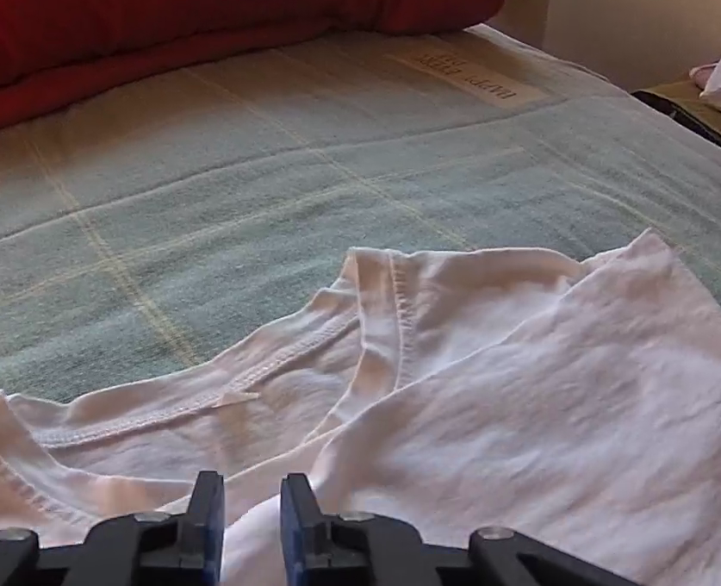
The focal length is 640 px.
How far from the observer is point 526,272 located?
319mm

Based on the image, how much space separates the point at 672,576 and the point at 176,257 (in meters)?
0.265

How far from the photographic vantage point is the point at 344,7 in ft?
2.035

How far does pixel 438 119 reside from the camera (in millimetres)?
495

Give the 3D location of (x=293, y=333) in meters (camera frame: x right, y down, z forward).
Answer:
(-0.028, 0.017, 0.269)

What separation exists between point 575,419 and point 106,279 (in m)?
0.223

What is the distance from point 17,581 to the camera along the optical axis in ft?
0.247

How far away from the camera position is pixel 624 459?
0.223 meters

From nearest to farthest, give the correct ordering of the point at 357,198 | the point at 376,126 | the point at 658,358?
the point at 658,358 < the point at 357,198 < the point at 376,126

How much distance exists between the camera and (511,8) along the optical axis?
1859 millimetres

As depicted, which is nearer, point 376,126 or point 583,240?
point 583,240

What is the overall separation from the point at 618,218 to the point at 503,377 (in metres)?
0.209

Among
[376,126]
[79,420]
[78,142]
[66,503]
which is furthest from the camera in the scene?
[376,126]

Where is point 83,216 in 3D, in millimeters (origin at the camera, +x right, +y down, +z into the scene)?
(-154, -45, 335)

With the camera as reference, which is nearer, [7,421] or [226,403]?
[7,421]

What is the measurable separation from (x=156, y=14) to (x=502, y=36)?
46.1 cm

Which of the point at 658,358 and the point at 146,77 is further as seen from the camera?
the point at 146,77

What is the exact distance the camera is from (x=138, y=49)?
0.511 metres

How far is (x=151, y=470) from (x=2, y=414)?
0.198 ft

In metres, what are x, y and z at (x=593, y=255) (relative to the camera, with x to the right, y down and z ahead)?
(0.137, -0.023, 0.360)

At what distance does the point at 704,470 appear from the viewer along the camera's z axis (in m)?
0.218

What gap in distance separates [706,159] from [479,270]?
0.364m

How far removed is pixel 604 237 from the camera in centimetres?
38.1
